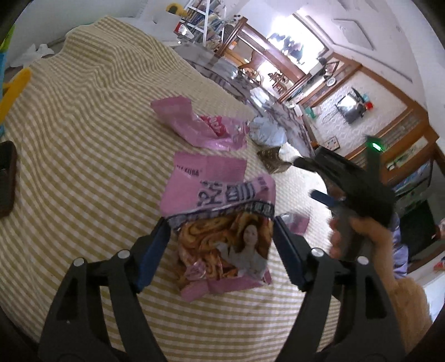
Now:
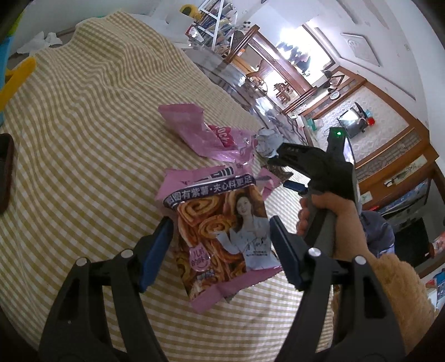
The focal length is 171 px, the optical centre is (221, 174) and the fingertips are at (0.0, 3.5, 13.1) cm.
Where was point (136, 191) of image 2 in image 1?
[133, 182]
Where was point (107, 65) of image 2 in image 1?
[99, 69]
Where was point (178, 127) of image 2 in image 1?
[170, 120]
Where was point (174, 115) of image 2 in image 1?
[165, 109]
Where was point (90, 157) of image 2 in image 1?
[88, 154]
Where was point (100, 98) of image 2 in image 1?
[95, 99]
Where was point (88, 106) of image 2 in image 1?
[84, 108]
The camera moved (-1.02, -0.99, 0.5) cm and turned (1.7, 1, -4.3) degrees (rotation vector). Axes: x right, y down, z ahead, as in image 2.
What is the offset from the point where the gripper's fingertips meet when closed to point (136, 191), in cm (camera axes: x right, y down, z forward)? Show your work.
Same point in image 1: (133, 182)
Lens distortion: too large to triangulate
Estimated depth ≈ 15.1 cm
Right of the camera ≈ -8.3 cm
Down from the camera ≈ 1.6 cm
From the fingertips = (right, down, depth) - fingertips = (-8.3, 1.6, 15.1) - (0.0, 3.5, 13.1) = (-8.3, -1.9, 2.0) cm
Is that point where the fingertips would close? no
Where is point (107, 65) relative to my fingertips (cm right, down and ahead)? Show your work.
Same point in image 1: (99, 69)
Lens distortion: too large to triangulate
Estimated depth ≈ 16.7 cm
Right of the camera ≈ -16.4 cm
Down from the camera ≈ -15.7 cm
From the fingertips = (right, down, depth) - fingertips = (-16.4, -15.7, 16.7) - (0.0, 3.5, 13.1) = (-16.4, -19.2, 3.6) cm
Is that point where the fingertips would close? no
